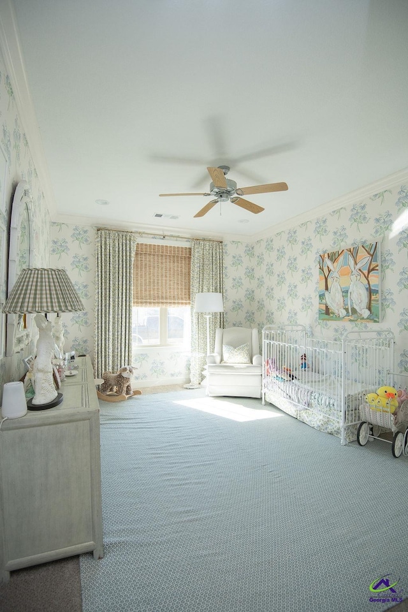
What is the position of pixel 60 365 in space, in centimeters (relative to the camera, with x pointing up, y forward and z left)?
(-43, 223, 103)

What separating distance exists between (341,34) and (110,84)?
4.24 ft

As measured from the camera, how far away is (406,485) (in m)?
2.22

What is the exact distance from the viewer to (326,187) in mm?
3434

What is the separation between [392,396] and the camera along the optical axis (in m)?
2.71

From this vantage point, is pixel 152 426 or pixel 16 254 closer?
pixel 16 254

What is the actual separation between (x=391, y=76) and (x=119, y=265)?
3.82 meters

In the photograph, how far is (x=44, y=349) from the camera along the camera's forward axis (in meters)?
1.64

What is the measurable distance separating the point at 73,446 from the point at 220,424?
2.13 metres

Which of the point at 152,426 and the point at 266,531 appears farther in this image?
the point at 152,426

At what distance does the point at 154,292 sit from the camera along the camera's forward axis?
16.6ft

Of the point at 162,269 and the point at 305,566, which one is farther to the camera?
the point at 162,269

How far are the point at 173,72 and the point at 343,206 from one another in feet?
8.90

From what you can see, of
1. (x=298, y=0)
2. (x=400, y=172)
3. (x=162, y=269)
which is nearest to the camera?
(x=298, y=0)

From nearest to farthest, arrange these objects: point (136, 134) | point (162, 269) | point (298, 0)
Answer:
point (298, 0) → point (136, 134) → point (162, 269)

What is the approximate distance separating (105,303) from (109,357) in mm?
817

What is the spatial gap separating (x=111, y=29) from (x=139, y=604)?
263cm

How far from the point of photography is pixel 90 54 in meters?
1.67

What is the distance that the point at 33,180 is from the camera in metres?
2.68

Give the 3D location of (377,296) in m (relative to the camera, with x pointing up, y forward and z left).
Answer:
(0.10, 3.34, -1.86)

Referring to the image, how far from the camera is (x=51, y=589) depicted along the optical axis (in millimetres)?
1396

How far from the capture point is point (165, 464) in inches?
99.5

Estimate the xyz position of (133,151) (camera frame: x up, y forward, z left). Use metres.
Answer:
(1.32, 2.65, 0.60)
